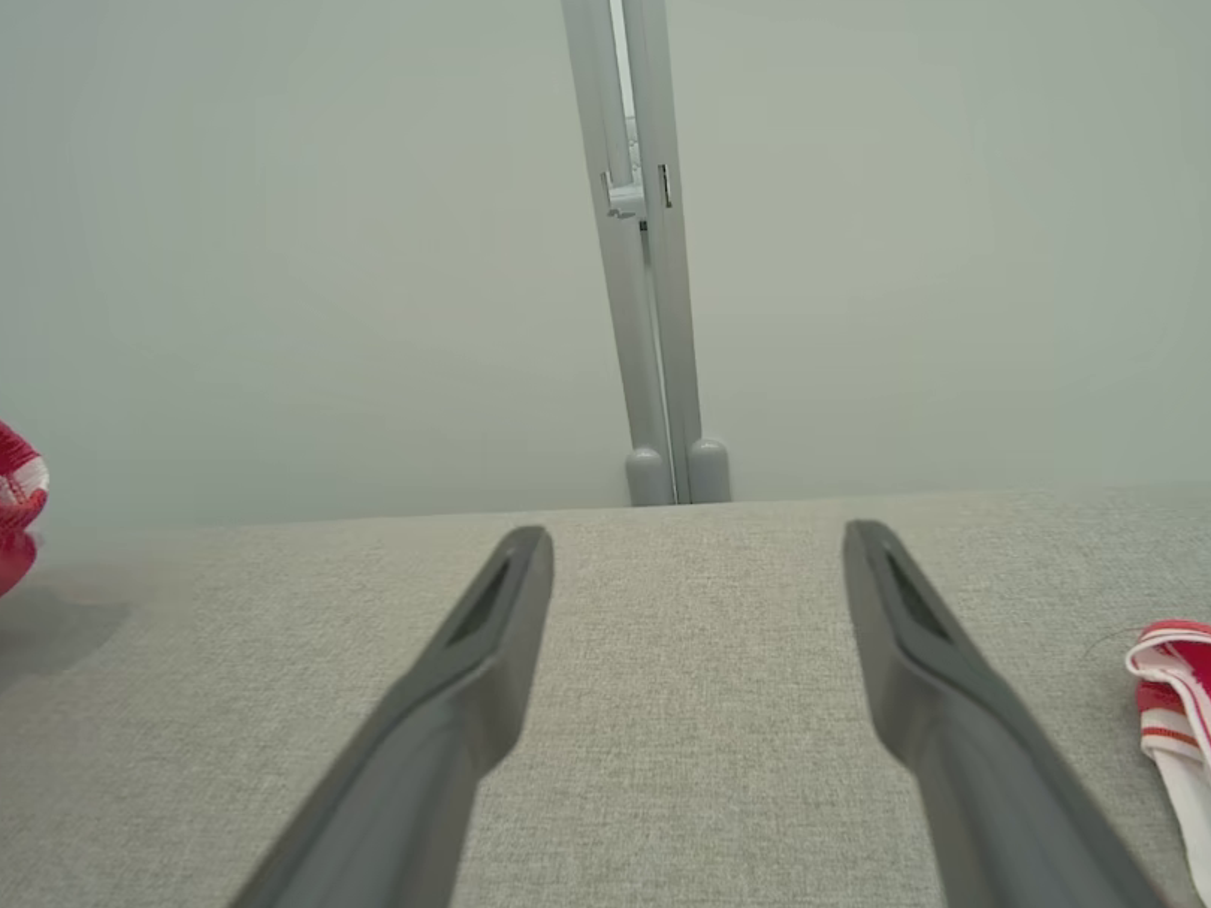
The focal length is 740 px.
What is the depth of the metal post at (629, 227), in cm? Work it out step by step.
Actual size ≈ 7.4 cm
Edges: (598, 232), (683, 221)
Apparent size = √((683 − 598)² + (232 − 221)²) = 86 px
Depth = focal length × actual size ÷ apparent size = 740 × 7.4 ÷ 86 = 63.7 cm
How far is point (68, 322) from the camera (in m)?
0.687
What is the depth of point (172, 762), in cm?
27.5
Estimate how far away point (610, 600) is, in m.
0.332
